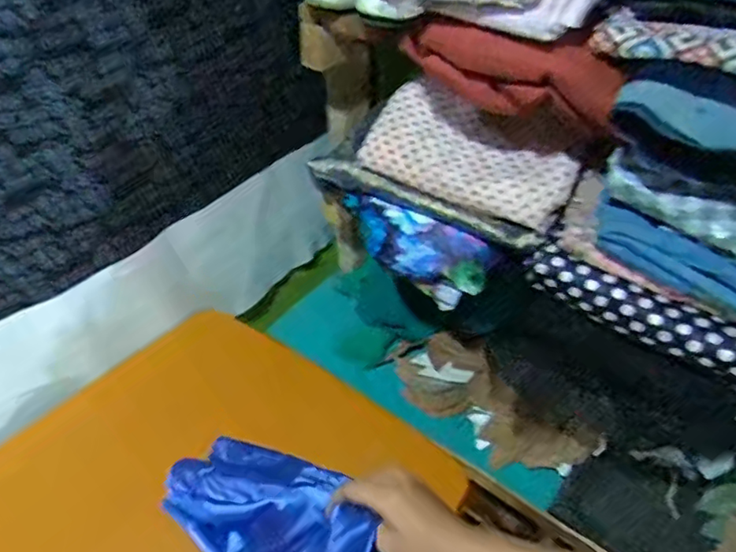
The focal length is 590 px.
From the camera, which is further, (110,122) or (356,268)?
(356,268)

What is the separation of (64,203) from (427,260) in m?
0.415

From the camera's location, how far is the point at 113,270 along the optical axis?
2.622 feet

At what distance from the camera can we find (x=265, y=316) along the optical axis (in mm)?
1028

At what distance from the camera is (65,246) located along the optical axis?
2.209 ft

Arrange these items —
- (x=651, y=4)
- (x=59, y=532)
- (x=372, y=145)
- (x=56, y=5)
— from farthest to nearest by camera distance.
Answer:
(x=59, y=532), (x=372, y=145), (x=56, y=5), (x=651, y=4)

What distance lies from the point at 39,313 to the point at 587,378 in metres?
0.702

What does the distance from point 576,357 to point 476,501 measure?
9.47 inches

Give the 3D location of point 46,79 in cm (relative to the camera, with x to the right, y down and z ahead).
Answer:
(-31.9, -19.5, 57.7)

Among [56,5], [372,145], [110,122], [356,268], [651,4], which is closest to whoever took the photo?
[651,4]

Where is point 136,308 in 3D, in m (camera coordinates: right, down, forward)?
(-0.331, 0.047, 0.840)

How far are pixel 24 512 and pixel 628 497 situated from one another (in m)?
0.797

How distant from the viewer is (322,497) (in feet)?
1.944

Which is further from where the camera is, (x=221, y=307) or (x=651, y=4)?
(x=221, y=307)

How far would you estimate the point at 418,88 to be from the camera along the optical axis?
0.729 metres

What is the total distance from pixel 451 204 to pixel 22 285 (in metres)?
0.494

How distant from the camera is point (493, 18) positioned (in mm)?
512

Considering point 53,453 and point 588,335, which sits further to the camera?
point 53,453

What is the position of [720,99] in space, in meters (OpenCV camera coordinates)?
(0.260, -0.130, 0.441)

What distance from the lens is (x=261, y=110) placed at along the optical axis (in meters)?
0.845

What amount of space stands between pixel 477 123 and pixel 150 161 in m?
0.403

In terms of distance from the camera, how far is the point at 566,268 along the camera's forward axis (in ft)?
1.907

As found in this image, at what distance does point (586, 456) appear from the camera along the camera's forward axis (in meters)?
0.806
